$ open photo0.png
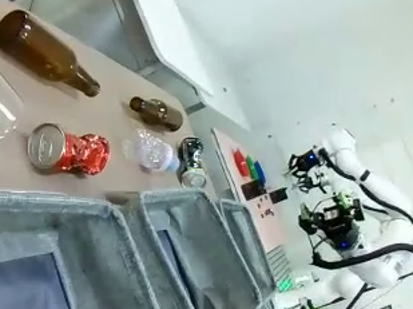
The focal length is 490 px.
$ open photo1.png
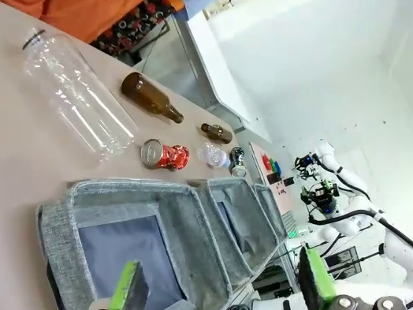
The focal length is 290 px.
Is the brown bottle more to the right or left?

left

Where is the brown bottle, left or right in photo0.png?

left

